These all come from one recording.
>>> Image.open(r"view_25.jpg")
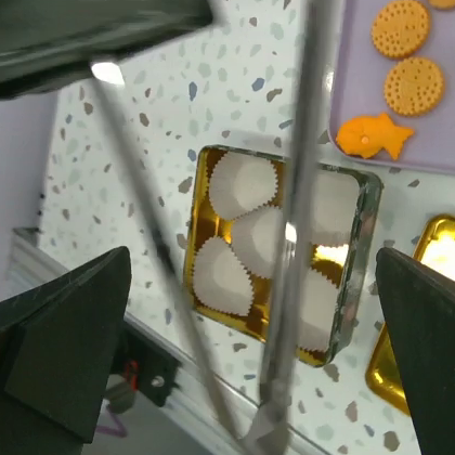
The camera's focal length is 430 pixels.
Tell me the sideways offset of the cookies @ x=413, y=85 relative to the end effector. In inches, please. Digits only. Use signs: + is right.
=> 5
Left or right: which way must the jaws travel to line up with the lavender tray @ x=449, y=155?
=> right
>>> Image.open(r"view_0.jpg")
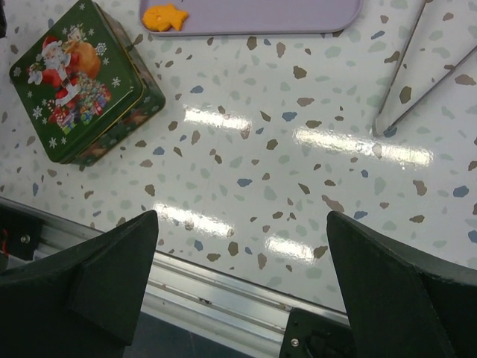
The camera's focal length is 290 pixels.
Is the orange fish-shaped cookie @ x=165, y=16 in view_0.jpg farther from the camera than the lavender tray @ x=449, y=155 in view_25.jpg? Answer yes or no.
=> yes
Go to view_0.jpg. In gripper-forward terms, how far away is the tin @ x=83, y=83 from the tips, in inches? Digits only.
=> 10
